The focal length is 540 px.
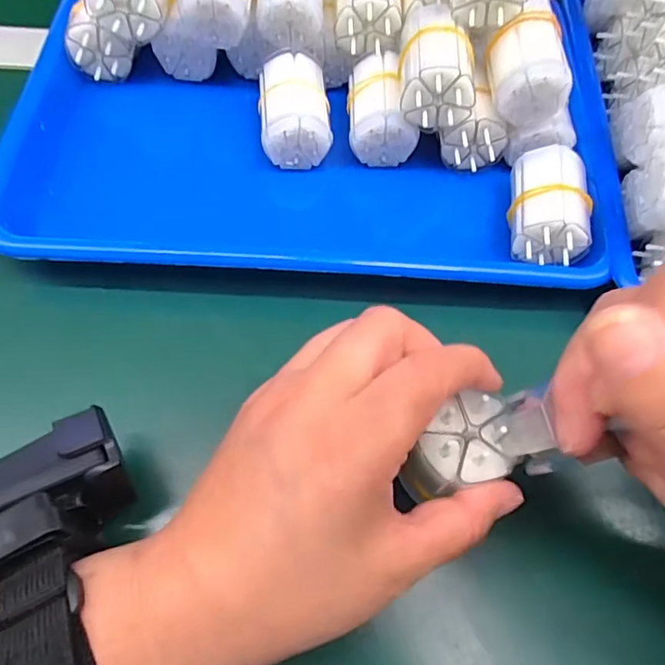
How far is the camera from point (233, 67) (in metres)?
0.34

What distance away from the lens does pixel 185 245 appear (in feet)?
1.04

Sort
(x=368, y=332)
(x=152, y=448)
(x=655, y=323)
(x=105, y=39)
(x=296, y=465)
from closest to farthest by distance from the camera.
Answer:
(x=655, y=323) → (x=296, y=465) → (x=368, y=332) → (x=152, y=448) → (x=105, y=39)

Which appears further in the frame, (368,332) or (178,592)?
(368,332)

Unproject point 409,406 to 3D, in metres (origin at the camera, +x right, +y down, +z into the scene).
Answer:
(0.024, 0.023, 0.166)

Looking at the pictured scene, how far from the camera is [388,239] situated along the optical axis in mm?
326

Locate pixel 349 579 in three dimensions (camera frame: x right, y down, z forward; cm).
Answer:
(0.5, 7.6, 16.3)

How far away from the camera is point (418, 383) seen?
6.68 inches

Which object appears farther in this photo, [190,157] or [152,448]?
[190,157]

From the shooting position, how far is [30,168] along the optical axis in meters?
0.29

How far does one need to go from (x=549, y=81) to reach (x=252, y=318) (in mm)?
195

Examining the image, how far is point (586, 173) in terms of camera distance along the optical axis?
11.78 inches

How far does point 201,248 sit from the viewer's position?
32.1 cm

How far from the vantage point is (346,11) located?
0.30m

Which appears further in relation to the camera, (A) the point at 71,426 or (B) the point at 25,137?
(B) the point at 25,137

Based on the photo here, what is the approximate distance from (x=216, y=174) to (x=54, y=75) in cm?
10.7

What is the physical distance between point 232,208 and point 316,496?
22.9cm

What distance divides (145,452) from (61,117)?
0.651 ft

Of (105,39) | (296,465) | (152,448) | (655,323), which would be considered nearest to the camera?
(655,323)

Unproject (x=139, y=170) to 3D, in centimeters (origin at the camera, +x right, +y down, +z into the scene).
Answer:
(-11.7, -9.8, 32.5)

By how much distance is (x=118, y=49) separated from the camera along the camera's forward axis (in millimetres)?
320

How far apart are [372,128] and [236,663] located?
0.852 ft

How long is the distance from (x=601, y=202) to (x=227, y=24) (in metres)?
0.23
